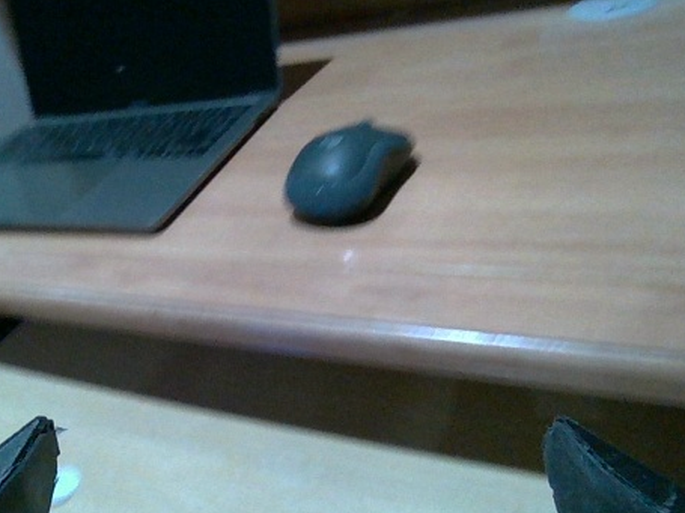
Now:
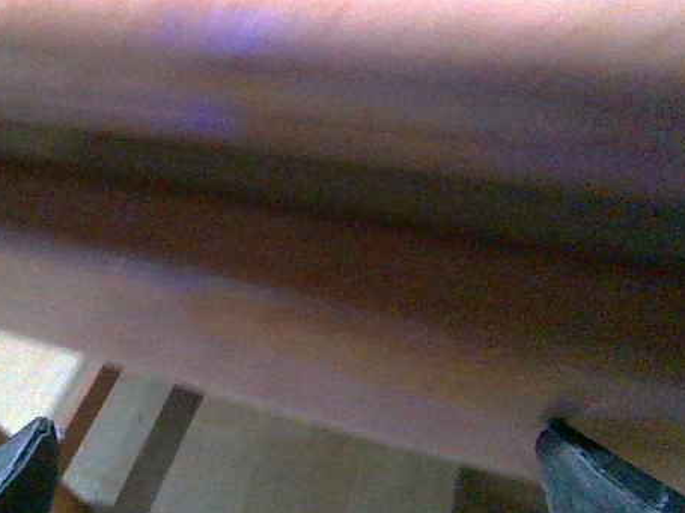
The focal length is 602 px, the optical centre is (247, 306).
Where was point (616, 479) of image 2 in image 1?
on the gripper
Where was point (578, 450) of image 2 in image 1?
on the gripper
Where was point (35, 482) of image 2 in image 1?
on the gripper
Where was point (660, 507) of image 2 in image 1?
on the gripper
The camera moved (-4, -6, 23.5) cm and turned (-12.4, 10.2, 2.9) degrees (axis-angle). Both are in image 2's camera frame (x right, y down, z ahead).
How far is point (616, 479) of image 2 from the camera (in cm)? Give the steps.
Match in image 1: it moves with the camera, so can't triangulate
Estimated depth ≈ 8.3 cm
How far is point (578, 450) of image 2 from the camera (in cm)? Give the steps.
Match in image 1: it moves with the camera, so can't triangulate
Estimated depth ≈ 9.2 cm
